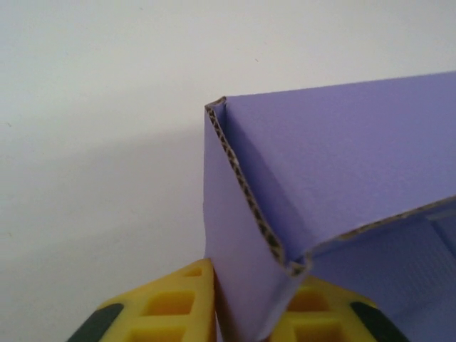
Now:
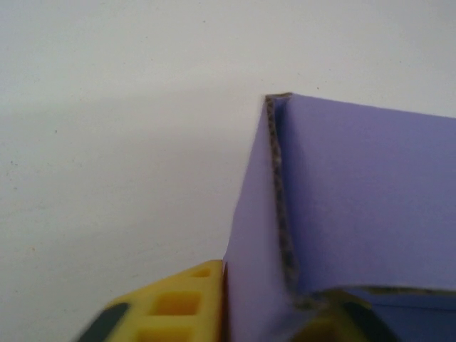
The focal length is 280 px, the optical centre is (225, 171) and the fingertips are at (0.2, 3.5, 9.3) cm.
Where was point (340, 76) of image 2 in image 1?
[274, 48]
